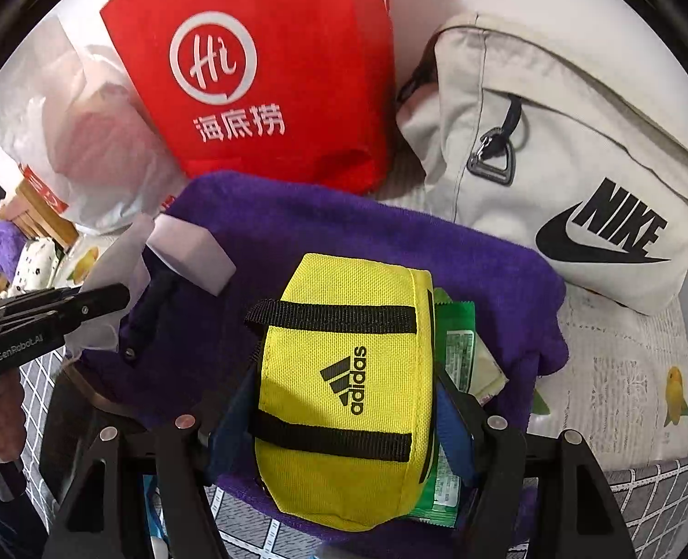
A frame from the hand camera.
**Question:** What is the distance between the camera and pixel (314,482) in millimetres?
**Answer:** 82

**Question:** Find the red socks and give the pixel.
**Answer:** not in the image

**Question:** Work out how far the pale grey Nike fabric bag near (560,163) is from the camera's viewpoint. Answer in millimetres.
**Answer:** 131

**Question:** Camera distance of pixel (449,406) in millimetres?
**Answer:** 82

**Question:** Can you tell how far the flat green wipes packet is from the camera in millimetres?
**Answer:** 133

